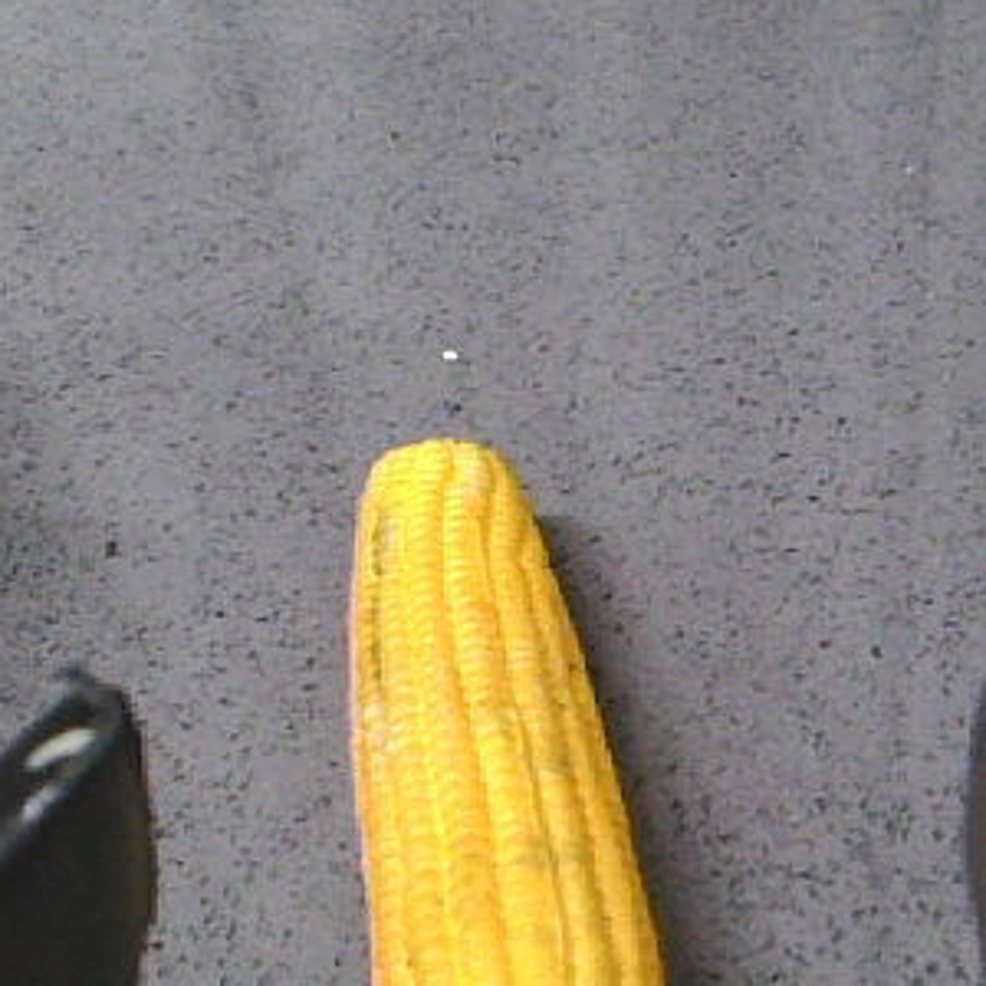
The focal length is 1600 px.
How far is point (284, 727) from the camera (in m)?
0.364
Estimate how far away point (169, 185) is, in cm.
54.7
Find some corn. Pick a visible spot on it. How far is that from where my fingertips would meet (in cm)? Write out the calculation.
Where the fingertips would meet: pixel (564, 790), depth ≈ 11.7 cm
Corn: pixel (517, 944), depth ≈ 26.6 cm
Forward = object depth - fingertip depth = 26.6 - 11.7 = 14.9 cm
Right of the fingertips ≈ -0.7 cm
Down from the fingertips ≈ 6.6 cm
Distance = √(forward² + right² + down²) = √(14.9² + (-0.7)² + 6.6²) = 16.3 cm
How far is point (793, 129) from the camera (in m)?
0.545
